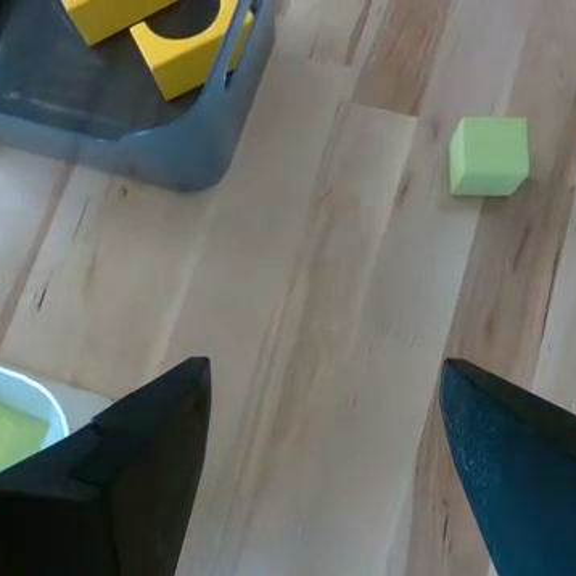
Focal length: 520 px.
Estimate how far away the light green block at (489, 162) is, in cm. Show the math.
True size ~ 3.7 cm
Endpoints: (489, 118), (489, 195)
Size in the image = 195 - 118 = 77 px
Distance from the camera = focal length * true size / size in the image = 520 * 3.7 / 77 = 25.0 cm
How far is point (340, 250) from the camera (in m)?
0.275
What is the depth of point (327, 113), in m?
0.292
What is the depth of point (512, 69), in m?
0.288
